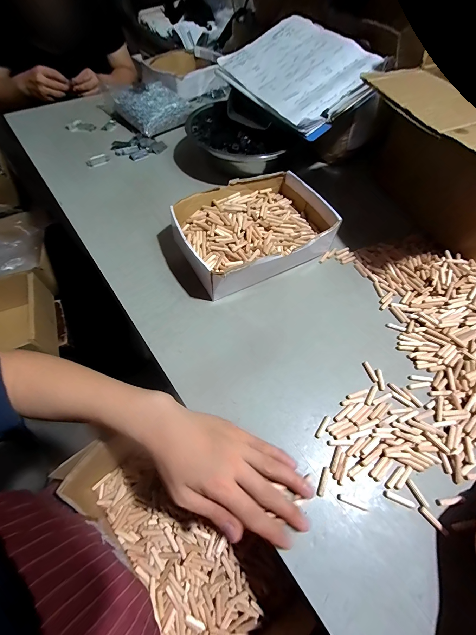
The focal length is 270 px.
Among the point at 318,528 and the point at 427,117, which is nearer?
the point at 318,528

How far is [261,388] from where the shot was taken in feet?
1.139

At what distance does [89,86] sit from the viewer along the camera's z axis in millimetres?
794

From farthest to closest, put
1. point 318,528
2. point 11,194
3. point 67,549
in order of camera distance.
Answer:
point 11,194 → point 318,528 → point 67,549

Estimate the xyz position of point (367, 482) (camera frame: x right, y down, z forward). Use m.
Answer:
(0.142, 0.180, 0.297)

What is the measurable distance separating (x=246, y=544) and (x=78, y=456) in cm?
24.5

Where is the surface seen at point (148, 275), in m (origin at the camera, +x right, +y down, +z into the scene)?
(-0.146, -0.068, 0.444)

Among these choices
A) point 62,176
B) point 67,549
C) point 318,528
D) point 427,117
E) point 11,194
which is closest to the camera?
point 67,549

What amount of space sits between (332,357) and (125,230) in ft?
1.374

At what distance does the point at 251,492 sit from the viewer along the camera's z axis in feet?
0.865

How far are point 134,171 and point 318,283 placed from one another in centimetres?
47.6

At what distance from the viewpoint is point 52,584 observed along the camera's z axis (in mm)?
177

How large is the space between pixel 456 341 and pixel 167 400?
39.2 centimetres

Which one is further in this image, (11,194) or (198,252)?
(11,194)

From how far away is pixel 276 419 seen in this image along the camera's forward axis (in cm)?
33.1

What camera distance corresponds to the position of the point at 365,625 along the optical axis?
0.789 feet

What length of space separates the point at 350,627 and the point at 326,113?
2.254ft

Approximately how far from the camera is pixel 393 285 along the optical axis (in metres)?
0.441

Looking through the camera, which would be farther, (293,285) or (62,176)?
(62,176)

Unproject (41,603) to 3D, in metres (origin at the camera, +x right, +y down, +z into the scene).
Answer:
(-0.119, 0.174, 0.165)

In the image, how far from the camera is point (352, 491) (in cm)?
29.2

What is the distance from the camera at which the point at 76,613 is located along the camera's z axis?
0.180m

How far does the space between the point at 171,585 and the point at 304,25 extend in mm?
990
